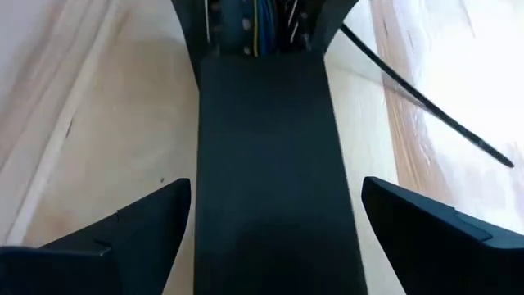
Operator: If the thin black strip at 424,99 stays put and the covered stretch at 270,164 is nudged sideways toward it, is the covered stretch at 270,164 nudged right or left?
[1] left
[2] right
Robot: [2]
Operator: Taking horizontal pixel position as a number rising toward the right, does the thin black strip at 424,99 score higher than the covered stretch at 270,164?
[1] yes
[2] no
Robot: [1]
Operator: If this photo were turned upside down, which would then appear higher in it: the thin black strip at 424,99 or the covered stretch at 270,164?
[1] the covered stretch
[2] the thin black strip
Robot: [1]
